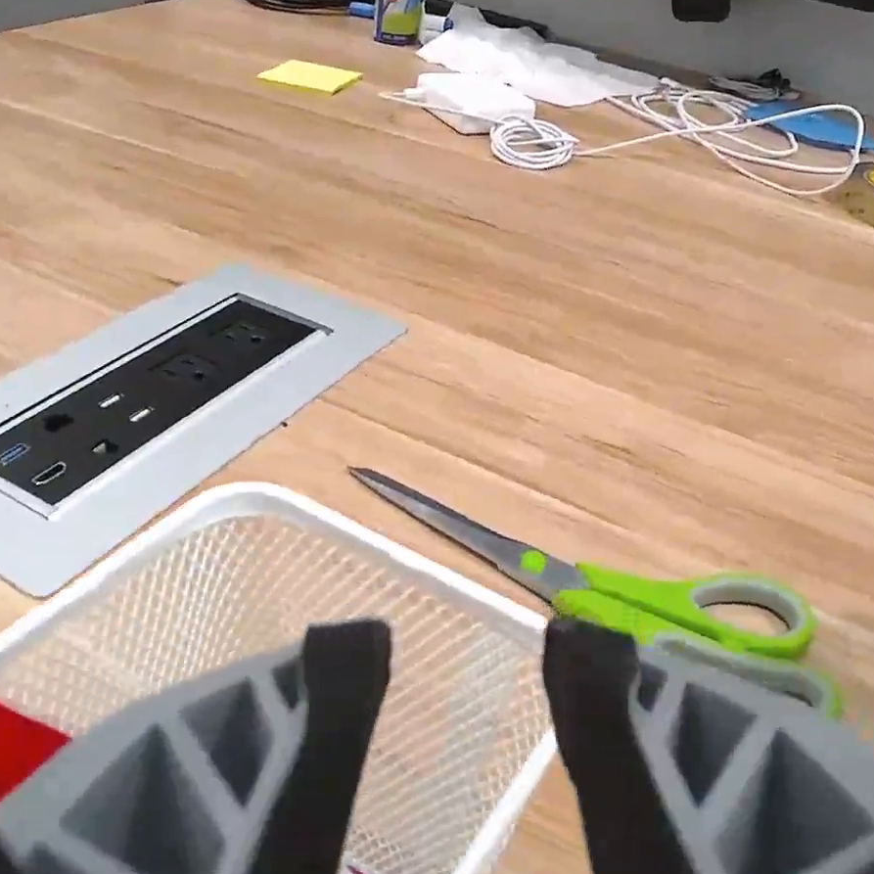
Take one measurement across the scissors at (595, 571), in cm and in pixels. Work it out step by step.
True size ~ 17.8 cm
Endpoints: (369, 488), (804, 649)
Apparent size = sqrt((804 - 369)**2 + (649 - 488)**2) = 464 px
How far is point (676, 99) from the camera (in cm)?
97.5
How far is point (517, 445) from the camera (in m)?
0.43
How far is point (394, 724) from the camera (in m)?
0.22
